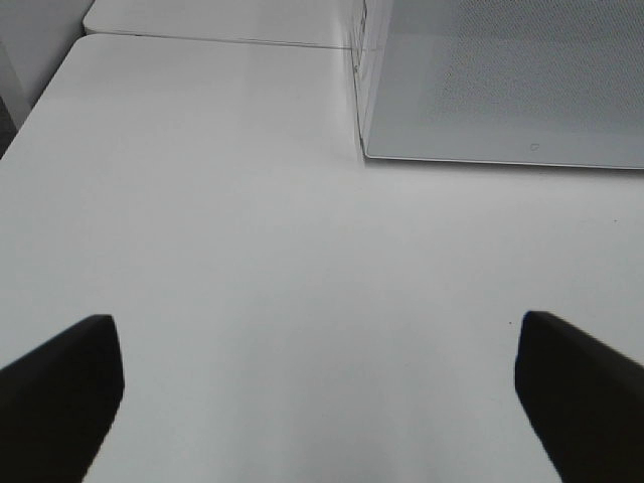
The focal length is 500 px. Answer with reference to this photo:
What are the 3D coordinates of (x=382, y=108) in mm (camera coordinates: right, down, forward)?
(57, -102, 455)

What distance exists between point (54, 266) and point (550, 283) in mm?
405

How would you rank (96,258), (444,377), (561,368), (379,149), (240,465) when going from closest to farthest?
1. (561,368)
2. (240,465)
3. (444,377)
4. (96,258)
5. (379,149)

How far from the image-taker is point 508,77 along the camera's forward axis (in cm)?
42.5

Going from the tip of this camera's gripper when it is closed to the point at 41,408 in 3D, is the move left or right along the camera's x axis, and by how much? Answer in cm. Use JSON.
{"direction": "left", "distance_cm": 4.9}

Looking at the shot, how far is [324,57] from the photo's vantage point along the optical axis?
64.1 cm

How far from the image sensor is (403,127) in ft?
1.532

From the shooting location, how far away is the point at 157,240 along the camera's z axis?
428mm

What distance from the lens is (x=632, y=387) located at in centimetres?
8.4

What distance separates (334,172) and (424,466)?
0.910 feet

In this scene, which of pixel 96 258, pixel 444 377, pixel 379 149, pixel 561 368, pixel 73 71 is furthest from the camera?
pixel 73 71

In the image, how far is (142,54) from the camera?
0.631 m

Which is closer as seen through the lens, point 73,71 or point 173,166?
point 173,166

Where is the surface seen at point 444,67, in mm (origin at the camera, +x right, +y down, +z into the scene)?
(104, -127, 419)

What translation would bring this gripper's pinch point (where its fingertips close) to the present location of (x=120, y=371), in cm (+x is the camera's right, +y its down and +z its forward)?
(-4.8, 0.5, 0.0)

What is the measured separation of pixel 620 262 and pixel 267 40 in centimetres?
48.7

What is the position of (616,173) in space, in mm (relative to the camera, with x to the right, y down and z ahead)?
(299, -47, 506)

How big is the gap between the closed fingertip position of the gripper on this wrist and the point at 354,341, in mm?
257

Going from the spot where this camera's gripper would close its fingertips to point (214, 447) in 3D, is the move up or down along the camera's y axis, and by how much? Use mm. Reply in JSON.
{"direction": "down", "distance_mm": 111}

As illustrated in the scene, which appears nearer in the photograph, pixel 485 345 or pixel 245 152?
pixel 485 345

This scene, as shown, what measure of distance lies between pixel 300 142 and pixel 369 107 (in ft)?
0.311

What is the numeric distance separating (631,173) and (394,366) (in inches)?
13.24

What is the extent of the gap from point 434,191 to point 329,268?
0.138 meters

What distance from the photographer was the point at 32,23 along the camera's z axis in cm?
55.9

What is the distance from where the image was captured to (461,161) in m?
0.500

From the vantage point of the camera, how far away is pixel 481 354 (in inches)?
14.50
